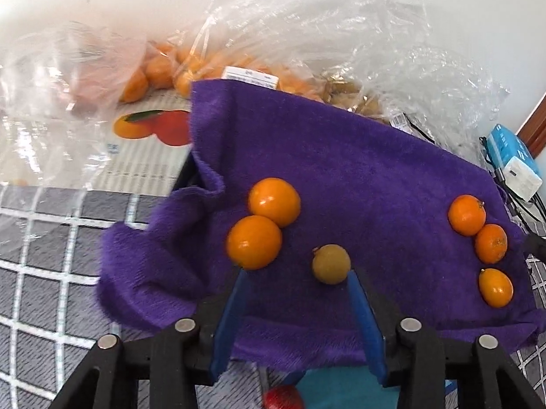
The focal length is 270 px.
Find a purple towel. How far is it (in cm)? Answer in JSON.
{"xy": [346, 172], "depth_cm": 24.6}
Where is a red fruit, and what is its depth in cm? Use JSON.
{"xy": [283, 404], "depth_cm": 11.0}
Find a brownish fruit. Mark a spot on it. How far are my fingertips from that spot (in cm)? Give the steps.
Where the fingertips would meet: pixel (296, 275), depth ≈ 13.1 cm
Brownish fruit: pixel (331, 263), depth ≈ 16.3 cm
Ahead = object depth - fingertip depth = 16.3 - 13.1 = 3.2 cm
Right of the fingertips ≈ 2.1 cm
Down from the fingertips ≈ 0.1 cm
Distance = √(ahead² + right² + down²) = √(3.2² + 2.1² + 0.1²) = 3.8 cm
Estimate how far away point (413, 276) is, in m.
0.197
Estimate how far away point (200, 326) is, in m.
0.074
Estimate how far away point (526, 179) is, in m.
0.345
